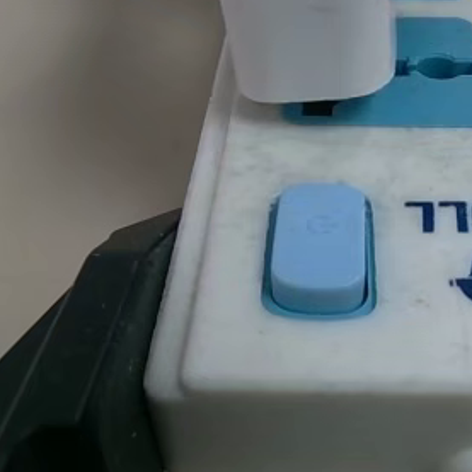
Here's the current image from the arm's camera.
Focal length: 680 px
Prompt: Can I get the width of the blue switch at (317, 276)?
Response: Around 1.2 cm, I'd say.

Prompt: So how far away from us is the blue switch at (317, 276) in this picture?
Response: 7.5 cm.

